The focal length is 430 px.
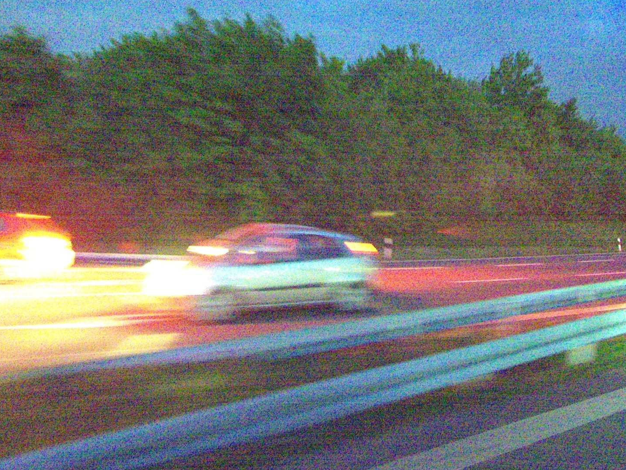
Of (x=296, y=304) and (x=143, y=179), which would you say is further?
(x=143, y=179)

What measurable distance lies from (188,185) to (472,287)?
15619 mm

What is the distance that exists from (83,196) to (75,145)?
304 cm

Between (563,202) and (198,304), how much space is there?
119 feet

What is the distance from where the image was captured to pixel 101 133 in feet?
85.1

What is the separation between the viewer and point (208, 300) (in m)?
6.32

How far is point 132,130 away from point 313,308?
773 inches

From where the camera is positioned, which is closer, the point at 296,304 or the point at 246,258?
the point at 246,258

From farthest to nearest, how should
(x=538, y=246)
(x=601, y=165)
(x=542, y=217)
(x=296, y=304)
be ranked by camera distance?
1. (x=601, y=165)
2. (x=542, y=217)
3. (x=538, y=246)
4. (x=296, y=304)

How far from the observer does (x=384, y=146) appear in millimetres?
28227

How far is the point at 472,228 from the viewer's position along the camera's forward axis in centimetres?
3030

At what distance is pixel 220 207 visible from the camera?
24.4 meters

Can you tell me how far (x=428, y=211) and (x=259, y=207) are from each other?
38.1ft

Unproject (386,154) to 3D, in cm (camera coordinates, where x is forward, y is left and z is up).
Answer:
(2818, -488, 514)

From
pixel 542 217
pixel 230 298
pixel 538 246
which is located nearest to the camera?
pixel 230 298

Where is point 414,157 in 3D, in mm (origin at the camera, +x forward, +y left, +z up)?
(28562, -6841, 5009)

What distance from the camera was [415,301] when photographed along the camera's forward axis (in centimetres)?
907

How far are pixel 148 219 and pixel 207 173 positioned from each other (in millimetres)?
4717

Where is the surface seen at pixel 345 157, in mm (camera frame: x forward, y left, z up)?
(28695, -2212, 5003)

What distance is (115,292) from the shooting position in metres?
8.66

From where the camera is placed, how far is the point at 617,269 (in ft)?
55.7

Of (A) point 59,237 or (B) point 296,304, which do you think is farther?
(A) point 59,237

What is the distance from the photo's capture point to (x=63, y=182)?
22.4 metres
